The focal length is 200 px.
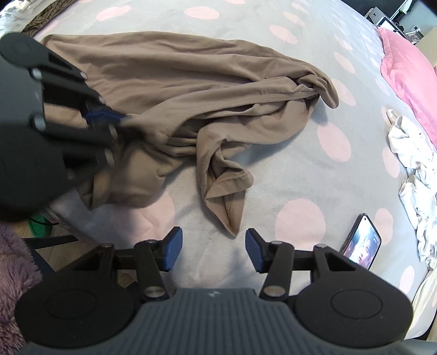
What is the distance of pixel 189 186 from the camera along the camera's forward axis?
227mm

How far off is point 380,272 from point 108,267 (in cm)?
40.3

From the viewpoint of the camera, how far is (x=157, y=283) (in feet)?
0.203

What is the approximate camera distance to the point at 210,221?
0.222 m

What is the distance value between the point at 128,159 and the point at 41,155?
0.124 metres

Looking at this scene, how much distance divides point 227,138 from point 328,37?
0.545 meters

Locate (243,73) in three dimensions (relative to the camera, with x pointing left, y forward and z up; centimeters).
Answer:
(-3.7, 23.7, 14.2)

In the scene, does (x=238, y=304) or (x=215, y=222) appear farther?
(x=215, y=222)

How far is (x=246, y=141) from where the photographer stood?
216 millimetres

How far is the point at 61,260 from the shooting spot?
26.97 inches

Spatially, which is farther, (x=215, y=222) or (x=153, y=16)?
(x=153, y=16)

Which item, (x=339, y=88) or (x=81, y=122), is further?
(x=339, y=88)

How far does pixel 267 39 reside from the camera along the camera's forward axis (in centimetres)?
33.9

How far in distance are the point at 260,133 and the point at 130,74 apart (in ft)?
0.620

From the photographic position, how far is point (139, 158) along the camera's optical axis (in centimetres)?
19.6

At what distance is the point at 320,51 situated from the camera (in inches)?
14.74

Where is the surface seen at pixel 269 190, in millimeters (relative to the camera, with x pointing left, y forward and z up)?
(-67, 246, -8)
